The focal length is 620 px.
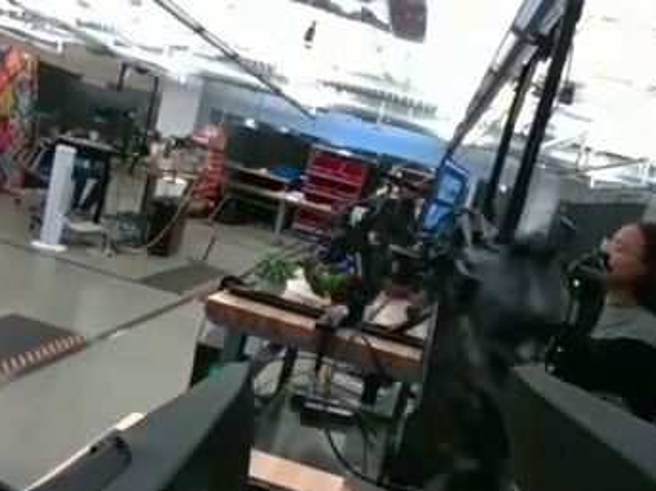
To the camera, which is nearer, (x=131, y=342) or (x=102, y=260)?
(x=131, y=342)

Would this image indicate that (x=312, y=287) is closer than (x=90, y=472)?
No

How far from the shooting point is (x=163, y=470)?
0.065 metres

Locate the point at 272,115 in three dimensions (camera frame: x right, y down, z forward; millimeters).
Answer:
(-512, -1191, 5831)

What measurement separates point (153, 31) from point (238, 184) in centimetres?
155.5

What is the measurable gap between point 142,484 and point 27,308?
14.011ft

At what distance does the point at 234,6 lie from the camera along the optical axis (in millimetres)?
5666

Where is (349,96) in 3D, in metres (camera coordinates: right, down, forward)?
(0.188, -1.315, 5.607)

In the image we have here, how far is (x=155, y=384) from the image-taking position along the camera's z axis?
322.1 centimetres

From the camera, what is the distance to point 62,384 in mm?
2950

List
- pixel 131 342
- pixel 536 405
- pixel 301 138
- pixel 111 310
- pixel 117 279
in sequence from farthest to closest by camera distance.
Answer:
pixel 301 138, pixel 117 279, pixel 111 310, pixel 131 342, pixel 536 405

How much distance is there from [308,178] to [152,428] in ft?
18.697

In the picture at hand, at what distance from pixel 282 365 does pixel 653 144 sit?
3797 mm

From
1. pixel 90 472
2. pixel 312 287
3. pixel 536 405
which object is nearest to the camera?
pixel 90 472

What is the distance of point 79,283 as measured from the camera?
4681 millimetres

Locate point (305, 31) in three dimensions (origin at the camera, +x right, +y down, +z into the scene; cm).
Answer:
(-19.9, -186.3, 555.1)

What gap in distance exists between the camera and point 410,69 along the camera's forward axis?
17.854 feet

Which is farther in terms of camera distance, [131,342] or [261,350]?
[131,342]

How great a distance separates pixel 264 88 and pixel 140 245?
1.885 metres

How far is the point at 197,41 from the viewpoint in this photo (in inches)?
225.92

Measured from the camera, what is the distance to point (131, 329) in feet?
13.149

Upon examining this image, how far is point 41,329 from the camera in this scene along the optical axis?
3.600 meters

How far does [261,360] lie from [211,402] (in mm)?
2281
